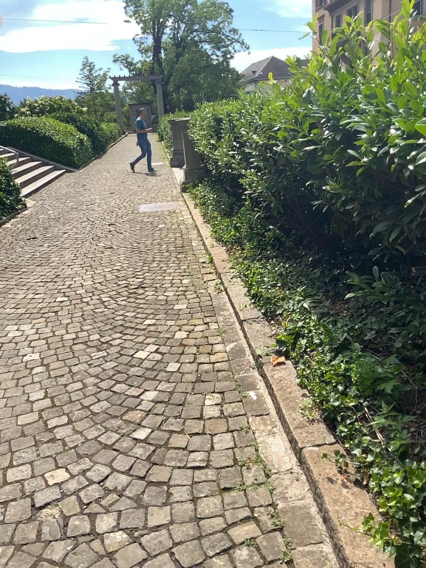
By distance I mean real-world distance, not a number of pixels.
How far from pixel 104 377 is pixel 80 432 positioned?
1.66 ft

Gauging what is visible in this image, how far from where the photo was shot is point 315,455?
1.86 meters

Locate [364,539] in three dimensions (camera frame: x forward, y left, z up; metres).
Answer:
(1.50, -0.48, -0.83)

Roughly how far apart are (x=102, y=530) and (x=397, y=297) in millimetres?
1498

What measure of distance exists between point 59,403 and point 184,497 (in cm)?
98

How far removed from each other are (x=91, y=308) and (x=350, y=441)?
2448 millimetres

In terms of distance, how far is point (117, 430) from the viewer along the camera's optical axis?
7.38 ft

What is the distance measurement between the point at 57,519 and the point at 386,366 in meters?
1.47

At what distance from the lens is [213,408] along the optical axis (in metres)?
2.36

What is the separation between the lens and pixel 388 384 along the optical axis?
79.4 inches

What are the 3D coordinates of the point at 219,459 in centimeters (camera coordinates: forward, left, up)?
(202, -3, -78)

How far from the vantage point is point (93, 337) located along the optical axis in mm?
3219

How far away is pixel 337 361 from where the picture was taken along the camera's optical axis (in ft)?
7.39

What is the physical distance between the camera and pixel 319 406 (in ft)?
6.98

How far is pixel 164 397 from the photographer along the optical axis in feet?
8.20

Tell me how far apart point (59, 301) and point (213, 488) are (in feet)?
8.11

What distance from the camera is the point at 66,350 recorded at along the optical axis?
3.06 m

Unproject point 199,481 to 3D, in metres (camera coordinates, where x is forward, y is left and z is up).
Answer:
(1.90, 0.05, -0.82)
